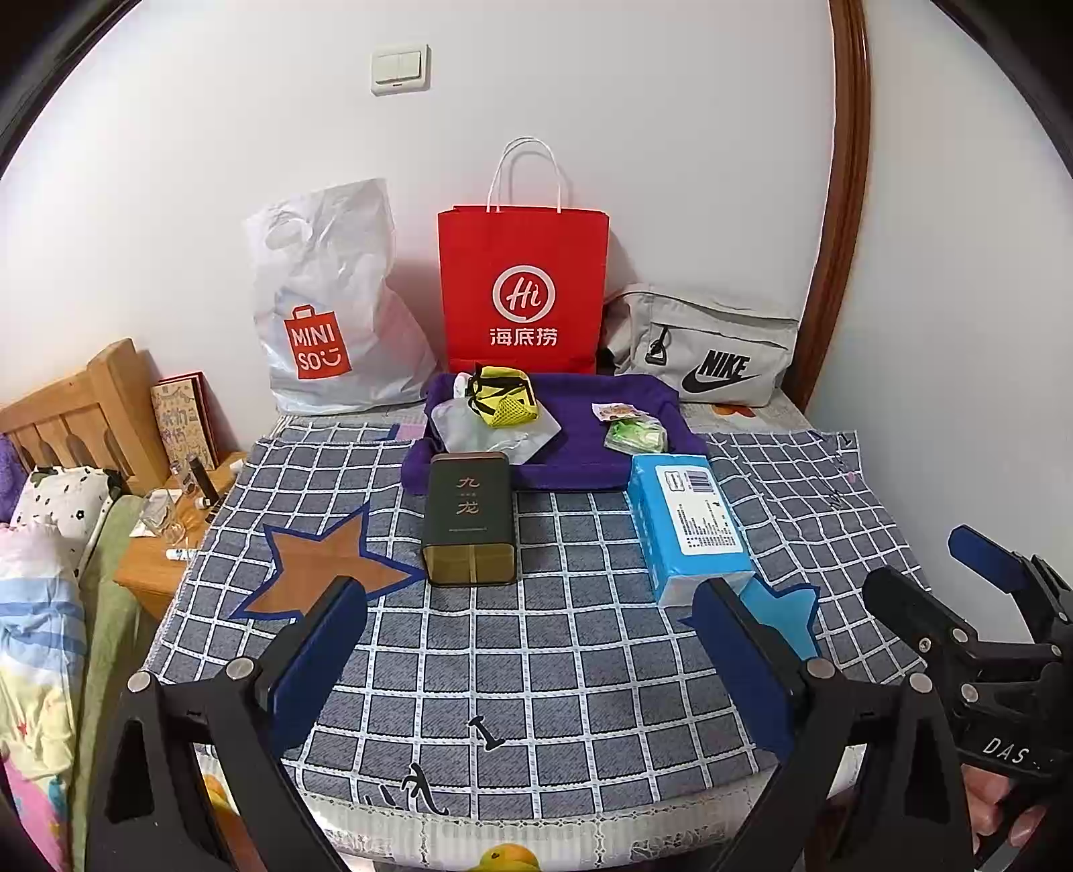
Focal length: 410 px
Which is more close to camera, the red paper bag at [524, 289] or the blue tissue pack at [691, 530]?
The blue tissue pack.

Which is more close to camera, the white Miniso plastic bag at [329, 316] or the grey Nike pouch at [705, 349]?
The white Miniso plastic bag.

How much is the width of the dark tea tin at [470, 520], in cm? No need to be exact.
Roughly 8 centimeters.

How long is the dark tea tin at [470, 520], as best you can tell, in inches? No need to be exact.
Roughly 5 inches.

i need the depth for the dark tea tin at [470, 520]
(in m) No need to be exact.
Roughly 0.34 meters.

